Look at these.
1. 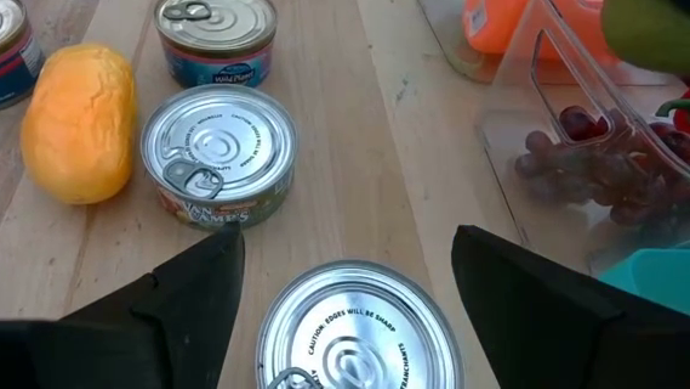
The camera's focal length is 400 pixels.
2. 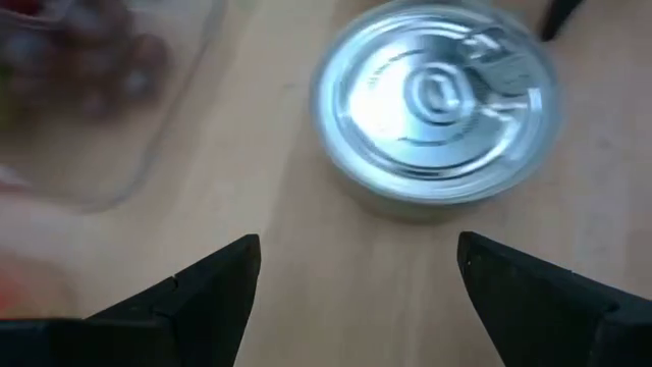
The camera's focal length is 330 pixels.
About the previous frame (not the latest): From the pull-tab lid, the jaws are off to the right as seen in the photo.
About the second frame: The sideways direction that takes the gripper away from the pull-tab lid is left.
